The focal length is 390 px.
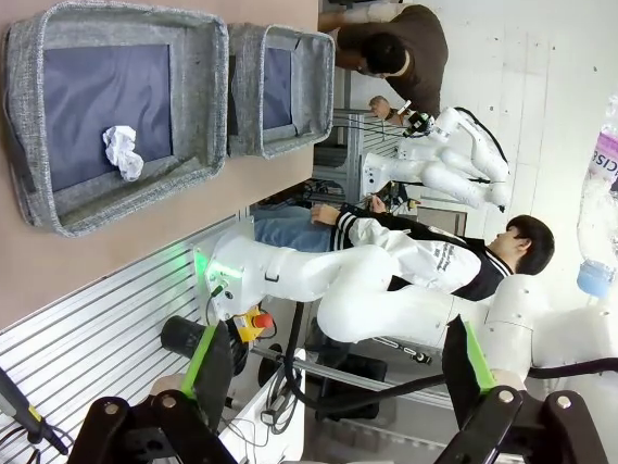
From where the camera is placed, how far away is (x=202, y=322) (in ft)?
2.997

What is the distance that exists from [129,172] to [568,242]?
361.5cm

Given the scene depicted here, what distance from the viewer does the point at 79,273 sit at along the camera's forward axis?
1.397 feet

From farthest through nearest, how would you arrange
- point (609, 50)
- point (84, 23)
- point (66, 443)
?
point (609, 50), point (66, 443), point (84, 23)

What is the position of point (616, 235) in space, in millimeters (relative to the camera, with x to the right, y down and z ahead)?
(225, 3, 226)

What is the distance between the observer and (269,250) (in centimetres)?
87.7

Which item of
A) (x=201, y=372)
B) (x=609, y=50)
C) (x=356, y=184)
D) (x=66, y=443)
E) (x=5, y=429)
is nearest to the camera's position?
(x=201, y=372)

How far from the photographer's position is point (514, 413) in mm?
86

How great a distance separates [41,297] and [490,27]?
3355 mm

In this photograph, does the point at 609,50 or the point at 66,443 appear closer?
the point at 66,443

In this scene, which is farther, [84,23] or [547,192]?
[547,192]

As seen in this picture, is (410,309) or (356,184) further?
(356,184)

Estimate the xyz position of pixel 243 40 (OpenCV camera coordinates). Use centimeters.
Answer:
(-10.1, -29.4, 55.3)

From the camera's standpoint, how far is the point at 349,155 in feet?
6.111

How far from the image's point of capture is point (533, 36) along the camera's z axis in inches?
99.48

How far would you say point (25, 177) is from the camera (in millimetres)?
310

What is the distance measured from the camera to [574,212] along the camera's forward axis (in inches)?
113.93

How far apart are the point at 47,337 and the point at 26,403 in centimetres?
11.6

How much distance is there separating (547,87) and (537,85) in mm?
96

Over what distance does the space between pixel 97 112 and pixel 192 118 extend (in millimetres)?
159

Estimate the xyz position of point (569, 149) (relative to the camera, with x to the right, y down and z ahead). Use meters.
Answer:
(2.174, -0.687, 2.737)

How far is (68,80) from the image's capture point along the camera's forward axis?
353mm

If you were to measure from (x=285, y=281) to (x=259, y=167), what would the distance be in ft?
0.804
